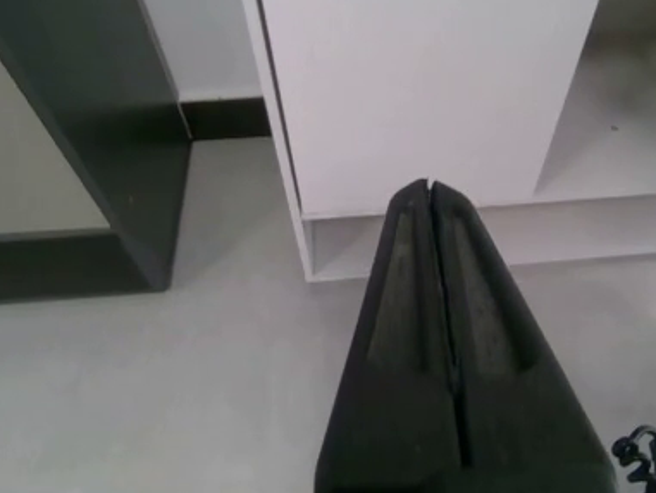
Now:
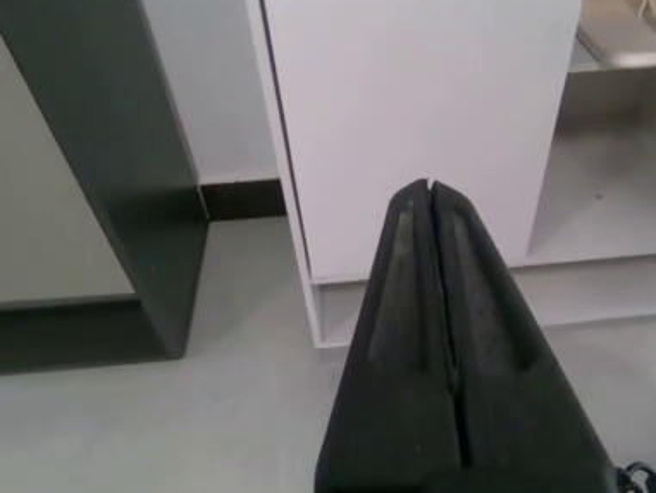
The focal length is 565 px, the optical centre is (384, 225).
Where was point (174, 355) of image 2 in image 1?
[158, 288]
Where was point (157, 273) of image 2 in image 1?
[136, 204]
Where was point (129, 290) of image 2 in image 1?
[104, 224]
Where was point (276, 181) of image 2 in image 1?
[264, 107]
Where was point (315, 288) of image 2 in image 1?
[307, 224]
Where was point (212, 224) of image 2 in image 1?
[195, 144]
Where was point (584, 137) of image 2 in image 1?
[603, 60]
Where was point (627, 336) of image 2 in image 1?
[630, 274]
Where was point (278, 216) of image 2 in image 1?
[267, 137]
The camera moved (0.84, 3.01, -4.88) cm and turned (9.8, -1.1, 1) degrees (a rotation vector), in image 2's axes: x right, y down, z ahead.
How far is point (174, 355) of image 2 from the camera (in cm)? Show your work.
Same point in image 1: (158, 288)
Lens distortion: small
Corrected for the turn = (158, 288) rotated by (-9.8, 1.1, -1) degrees = (165, 392)
Shift in y = 392 - 355 = 37 px
Pixels from centre = 392 - 225 = 167 px
Depth = (focal length · move down - pixels from centre · move ahead) / shift = (565 · 3.01 - 167 · (-4.88)) / 37 = (1700.65 - (-814.96)) / 37 = 2515.61 / 37 = 68.0 cm
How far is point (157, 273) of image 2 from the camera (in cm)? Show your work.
Same point in image 1: (136, 204)
Lens distortion: small
Corrected for the turn = (136, 204) rotated by (-9.8, 1.1, -1) degrees = (147, 305)
Shift in y = 305 - 273 = 32 px
Pixels from centre = 305 - 225 = 80 px
Depth = (focal length · move down - pixels from centre · move ahead) / shift = (565 · 3.01 - 80 · (-4.88)) / 32 = (1700.65 - (-390.4)) / 32 = 2091.05 / 32 = 65.3 cm
